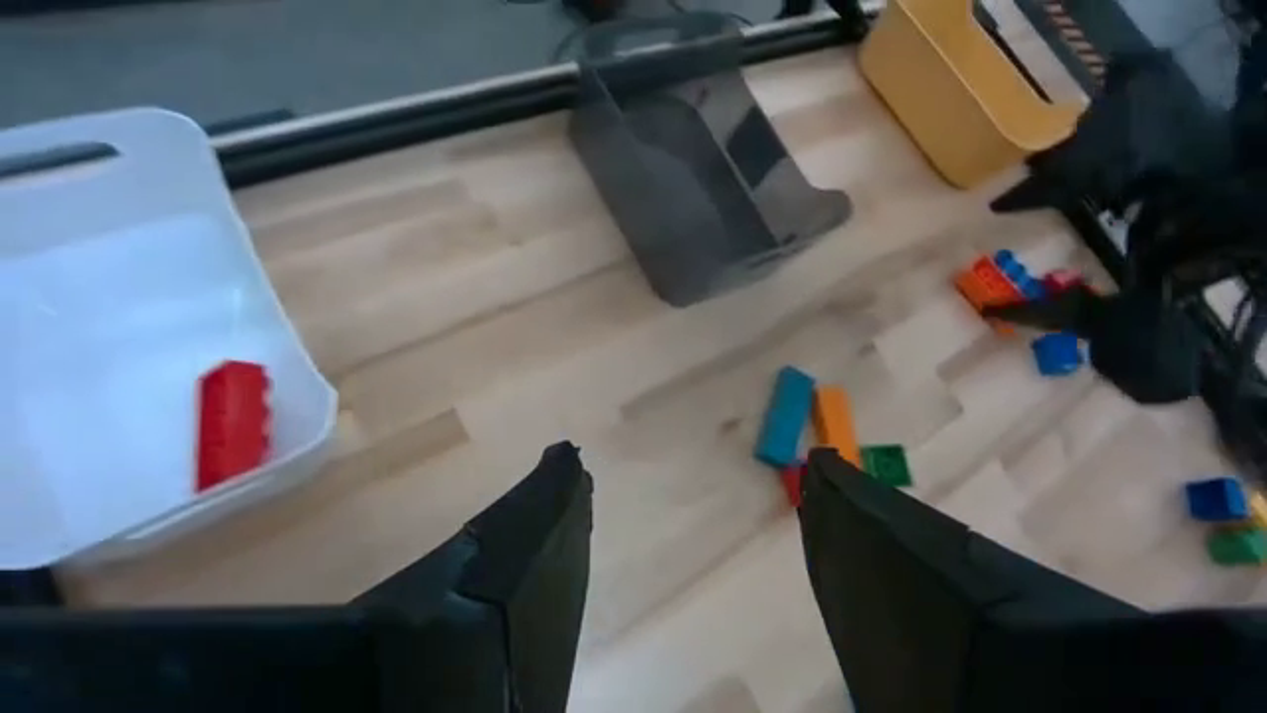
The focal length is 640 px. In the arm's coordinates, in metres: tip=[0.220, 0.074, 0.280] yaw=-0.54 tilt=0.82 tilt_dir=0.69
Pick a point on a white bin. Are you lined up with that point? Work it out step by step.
White bin: at (139, 300)
Spot straight below the gripper: (484, 590)
Gap right in the image ≈ -0.206 m
Gap up in the image ≈ 0.147 m
Image right, in the arm's axes = (cos(yaw), sin(yaw)) = (cos(-0.54), sin(-0.54)) = (0.858, -0.514)
Image up, in the arm's axes = (-sin(yaw), cos(yaw)) = (0.514, 0.858)
Move = gap right * image right + gap up * image up = -0.206 * (0.858, -0.514) + 0.147 * (0.514, 0.858) = (-0.101, 0.232) m
Target = tip + move = (0.220, 0.074) + (-0.101, 0.232) = (0.119, 0.306) m
Length of the move = sqrt((-0.101)^2 + 0.232^2) = 0.253 m
Lined up (within 0.02 m)? 0.253 >= 0.02, so no
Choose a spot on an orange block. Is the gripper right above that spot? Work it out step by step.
Orange block: at (834, 414)
Spot straight below the gripper: (484, 590)
Gap right in the image ≈ 0.235 m
Gap up in the image ≈ 0.125 m
Image right, in the arm's axes = (cos(yaw), sin(yaw)) = (cos(-0.54), sin(-0.54)) = (0.858, -0.514)
Image up, in the arm's axes = (-sin(yaw), cos(yaw)) = (0.514, 0.858)
Move = gap right * image right + gap up * image up = 0.235 * (0.858, -0.514) + 0.125 * (0.514, 0.858) = (0.266, -0.014) m
Target = tip + move = (0.220, 0.074) + (0.266, -0.014) = (0.486, 0.060) m
Length of the move = sqrt(0.266^2 + (-0.014)^2) = 0.266 m
Lined up (within 0.02 m)? 0.266 >= 0.02, so no
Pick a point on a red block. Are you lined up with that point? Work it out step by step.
Red block: at (234, 383)
Spot straight below the gripper: (484, 590)
Gap right in the image ≈ -0.138 m
Gap up in the image ≈ 0.092 m
Image right, in the arm's axes = (cos(yaw), sin(yaw)) = (cos(-0.54), sin(-0.54)) = (0.858, -0.514)
Image up, in the arm's axes = (-sin(yaw), cos(yaw)) = (0.514, 0.858)
Move = gap right * image right + gap up * image up = -0.138 * (0.858, -0.514) + 0.092 * (0.514, 0.858) = (-0.071, 0.150) m
Target = tip + move = (0.220, 0.074) + (-0.071, 0.150) = (0.149, 0.224) m
Length of the move = sqrt((-0.071)^2 + 0.150^2) = 0.166 m
Lined up (within 0.02 m)? 0.166 >= 0.02, so no
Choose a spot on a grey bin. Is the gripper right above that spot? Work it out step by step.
Grey bin: at (719, 208)
Spot straight below the gripper: (484, 590)
Gap right in the image ≈ 0.157 m
Gap up in the image ≈ 0.293 m
Image right, in the arm's axes = (cos(yaw), sin(yaw)) = (cos(-0.54), sin(-0.54)) = (0.858, -0.514)
Image up, in the arm's axes = (-sin(yaw), cos(yaw)) = (0.514, 0.858)
Move = gap right * image right + gap up * image up = 0.157 * (0.858, -0.514) + 0.293 * (0.514, 0.858) = (0.285, 0.171) m
Target = tip + move = (0.220, 0.074) + (0.285, 0.171) = (0.505, 0.245) m
Length of the move = sqrt(0.285^2 + 0.171^2) = 0.332 m
Lined up (within 0.02 m)? 0.332 >= 0.02, so no
